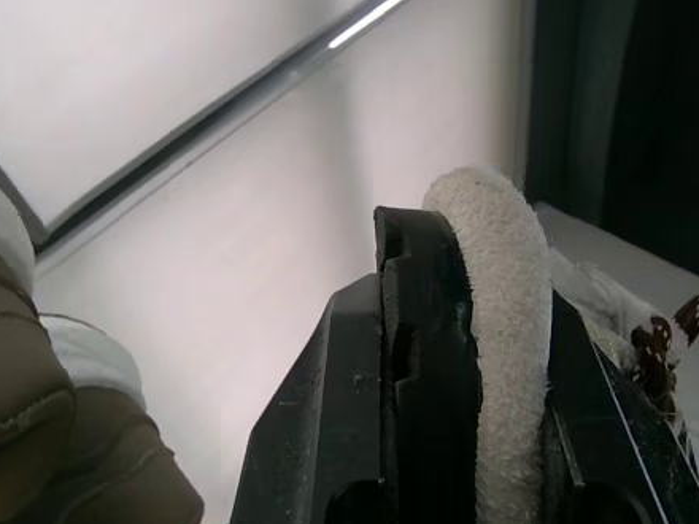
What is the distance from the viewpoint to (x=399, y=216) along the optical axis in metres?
0.086

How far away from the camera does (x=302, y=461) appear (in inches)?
2.39

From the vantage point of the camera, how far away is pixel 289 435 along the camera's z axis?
0.063 metres

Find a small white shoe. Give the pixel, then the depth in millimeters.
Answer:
(509, 291), 70 millimeters

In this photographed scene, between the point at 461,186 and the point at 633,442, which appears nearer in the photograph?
the point at 633,442

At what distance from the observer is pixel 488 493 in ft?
0.206

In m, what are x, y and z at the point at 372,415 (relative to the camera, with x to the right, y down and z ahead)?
(0.002, 0.015, 0.061)

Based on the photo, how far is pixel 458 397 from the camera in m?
0.066

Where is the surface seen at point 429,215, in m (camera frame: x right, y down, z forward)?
(0.011, -0.006, 0.087)

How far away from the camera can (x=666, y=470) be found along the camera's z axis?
0.191 ft

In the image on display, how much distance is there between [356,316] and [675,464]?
3.7 cm

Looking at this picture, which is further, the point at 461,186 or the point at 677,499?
the point at 461,186

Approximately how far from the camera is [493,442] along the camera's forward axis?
6.4cm

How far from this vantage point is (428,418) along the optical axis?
65 millimetres
